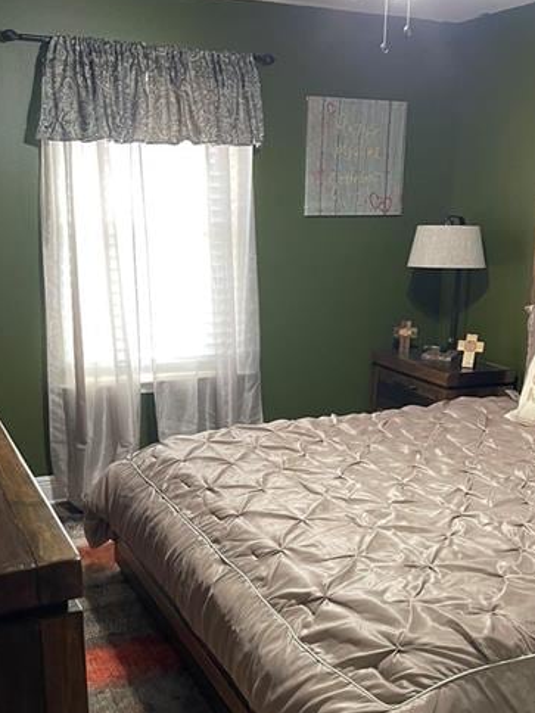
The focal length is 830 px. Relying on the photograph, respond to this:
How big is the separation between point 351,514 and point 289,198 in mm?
2368

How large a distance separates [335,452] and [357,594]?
3.58 feet

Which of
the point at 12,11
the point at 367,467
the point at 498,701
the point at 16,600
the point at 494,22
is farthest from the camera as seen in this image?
the point at 494,22

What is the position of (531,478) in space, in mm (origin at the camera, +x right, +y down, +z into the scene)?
(909, 420, 2836)

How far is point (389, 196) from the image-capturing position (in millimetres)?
4702

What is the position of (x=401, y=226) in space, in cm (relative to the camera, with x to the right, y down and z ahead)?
(76, -74, 477)

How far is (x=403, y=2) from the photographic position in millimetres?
4226

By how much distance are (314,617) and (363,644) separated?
17cm

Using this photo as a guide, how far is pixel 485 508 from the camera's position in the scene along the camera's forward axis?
2.57 metres

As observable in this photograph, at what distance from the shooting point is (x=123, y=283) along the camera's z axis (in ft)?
13.4

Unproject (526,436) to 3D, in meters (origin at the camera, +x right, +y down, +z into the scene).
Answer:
(1.04, 0.32, 3.32)

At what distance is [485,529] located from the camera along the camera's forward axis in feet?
7.90

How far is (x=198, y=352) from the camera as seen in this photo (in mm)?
4352

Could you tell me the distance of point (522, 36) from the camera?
167 inches

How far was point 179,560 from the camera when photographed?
2.47m

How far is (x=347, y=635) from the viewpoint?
1874 mm

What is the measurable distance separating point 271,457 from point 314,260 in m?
1.83

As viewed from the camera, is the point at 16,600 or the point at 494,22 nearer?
the point at 16,600

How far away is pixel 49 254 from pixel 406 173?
2.04 metres

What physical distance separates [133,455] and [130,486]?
0.76 ft

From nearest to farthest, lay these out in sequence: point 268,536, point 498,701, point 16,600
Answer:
point 16,600
point 498,701
point 268,536

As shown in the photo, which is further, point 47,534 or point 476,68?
point 476,68

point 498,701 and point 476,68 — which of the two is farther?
point 476,68
